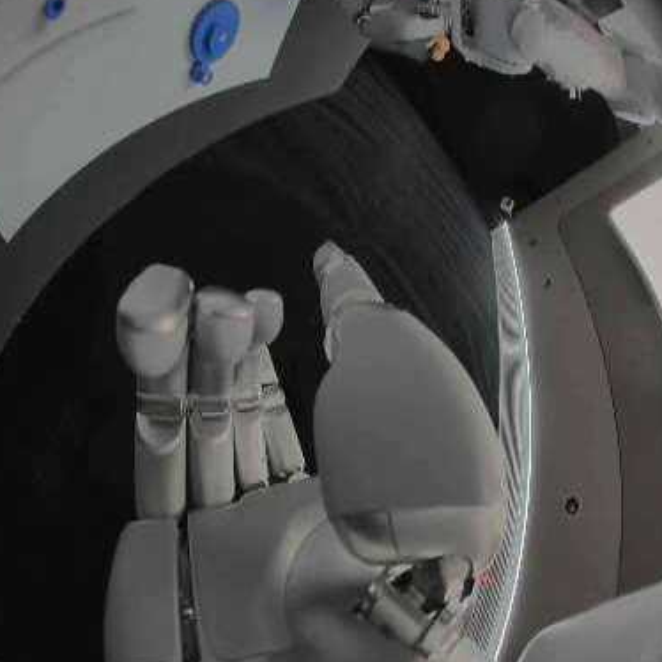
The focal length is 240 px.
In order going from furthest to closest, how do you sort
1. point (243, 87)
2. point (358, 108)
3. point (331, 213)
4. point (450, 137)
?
point (450, 137) → point (358, 108) → point (331, 213) → point (243, 87)

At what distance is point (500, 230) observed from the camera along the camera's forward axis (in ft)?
7.59

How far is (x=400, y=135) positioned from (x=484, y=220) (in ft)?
4.79

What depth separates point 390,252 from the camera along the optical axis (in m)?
1.01

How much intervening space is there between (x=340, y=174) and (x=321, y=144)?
0.515 feet

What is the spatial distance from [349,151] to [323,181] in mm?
339

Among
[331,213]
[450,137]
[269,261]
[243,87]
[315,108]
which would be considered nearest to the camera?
[243,87]

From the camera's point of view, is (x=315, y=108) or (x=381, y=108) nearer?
(x=315, y=108)

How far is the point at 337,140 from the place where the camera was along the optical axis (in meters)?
1.07

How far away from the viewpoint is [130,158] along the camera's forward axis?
0.584 ft

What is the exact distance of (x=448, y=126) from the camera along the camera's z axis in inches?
85.10

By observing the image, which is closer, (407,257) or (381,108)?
(407,257)

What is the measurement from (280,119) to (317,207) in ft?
1.39

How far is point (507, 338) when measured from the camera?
1.48m

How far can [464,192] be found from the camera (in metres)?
2.20

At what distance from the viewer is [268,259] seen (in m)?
0.67

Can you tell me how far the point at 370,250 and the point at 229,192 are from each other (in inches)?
21.93

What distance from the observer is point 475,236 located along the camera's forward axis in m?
1.89

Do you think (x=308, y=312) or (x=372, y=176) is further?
(x=372, y=176)

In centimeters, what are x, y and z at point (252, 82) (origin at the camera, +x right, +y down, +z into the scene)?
(-11.1, -30.5, 27.6)

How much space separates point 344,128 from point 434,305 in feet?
2.96

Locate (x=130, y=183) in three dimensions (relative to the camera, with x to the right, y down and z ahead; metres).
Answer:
(-0.236, -0.147, 0.201)

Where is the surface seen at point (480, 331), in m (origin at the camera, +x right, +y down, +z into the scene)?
(0.951, -0.003, 1.358)
